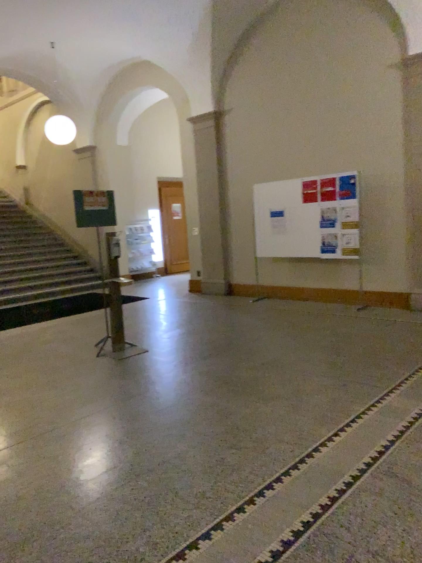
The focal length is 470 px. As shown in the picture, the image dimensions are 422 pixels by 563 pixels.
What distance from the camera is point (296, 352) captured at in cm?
473

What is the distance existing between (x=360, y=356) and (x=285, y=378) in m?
0.86

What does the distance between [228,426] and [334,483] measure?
2.98 ft

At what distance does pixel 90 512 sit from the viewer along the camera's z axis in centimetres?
230

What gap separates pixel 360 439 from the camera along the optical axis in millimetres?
2789

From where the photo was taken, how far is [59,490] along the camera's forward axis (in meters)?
2.52

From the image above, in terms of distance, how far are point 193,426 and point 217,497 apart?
85 cm

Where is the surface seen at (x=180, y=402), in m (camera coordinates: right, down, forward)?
(-0.23, 0.98, 3.63)

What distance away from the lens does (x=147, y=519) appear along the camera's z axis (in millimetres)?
2217

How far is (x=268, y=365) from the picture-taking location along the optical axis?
4395mm

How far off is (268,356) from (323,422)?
1.57 metres

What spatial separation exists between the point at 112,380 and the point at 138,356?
27.6 inches

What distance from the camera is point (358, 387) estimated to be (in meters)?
3.66

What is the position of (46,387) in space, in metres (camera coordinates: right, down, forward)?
(-1.46, 0.99, 4.18)

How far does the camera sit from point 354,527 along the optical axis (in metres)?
2.07

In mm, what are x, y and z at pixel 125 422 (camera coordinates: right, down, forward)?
(-600, 1039, 3320)

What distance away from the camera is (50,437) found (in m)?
3.16
